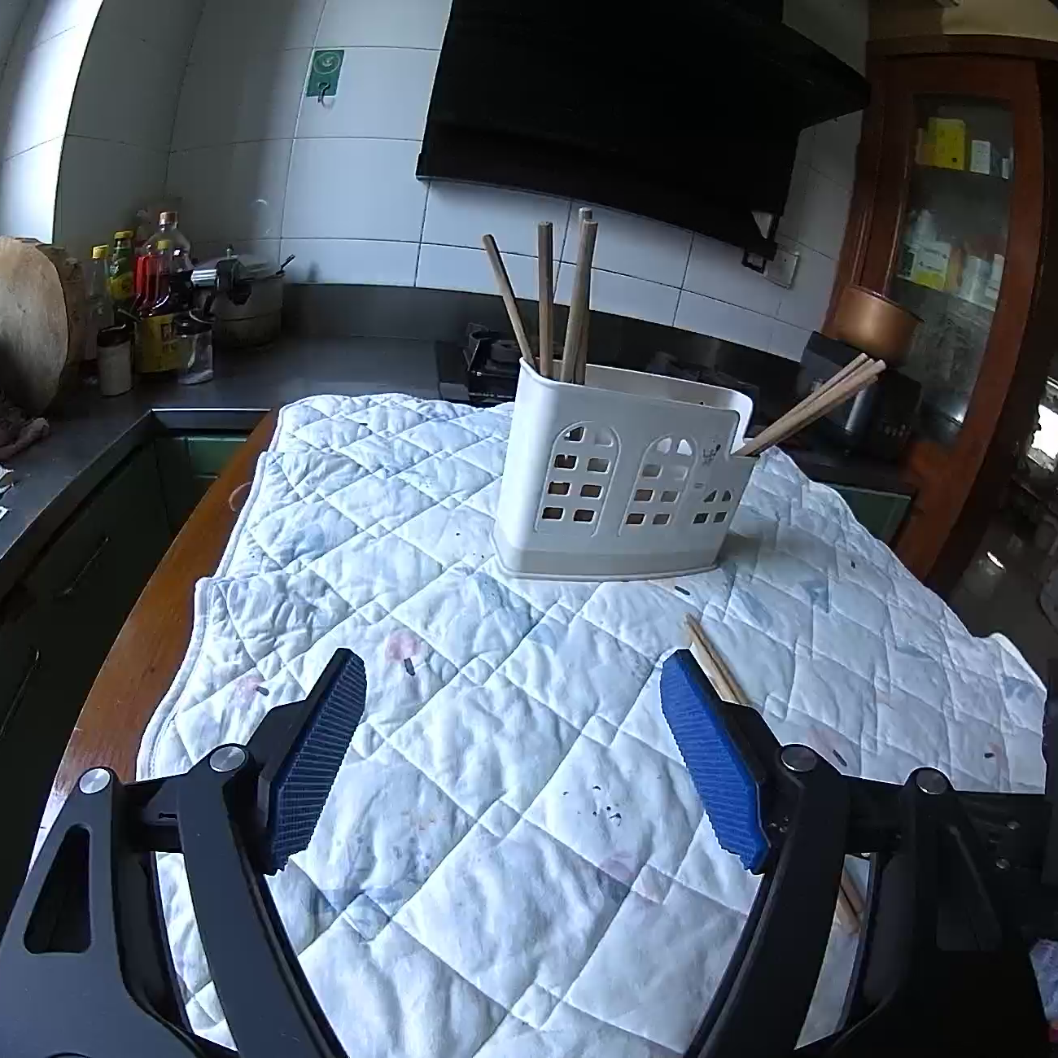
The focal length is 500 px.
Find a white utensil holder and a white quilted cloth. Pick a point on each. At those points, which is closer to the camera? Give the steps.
White utensil holder: at (627, 479), depth ≈ 32.7 cm
White quilted cloth: at (513, 876), depth ≈ 17.5 cm
Comparison: 17.5 < 32.7
Closer: white quilted cloth
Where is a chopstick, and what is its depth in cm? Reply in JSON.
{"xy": [545, 277], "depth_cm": 23.7}
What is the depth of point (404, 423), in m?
0.564
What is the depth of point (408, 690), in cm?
25.6
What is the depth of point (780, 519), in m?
0.519
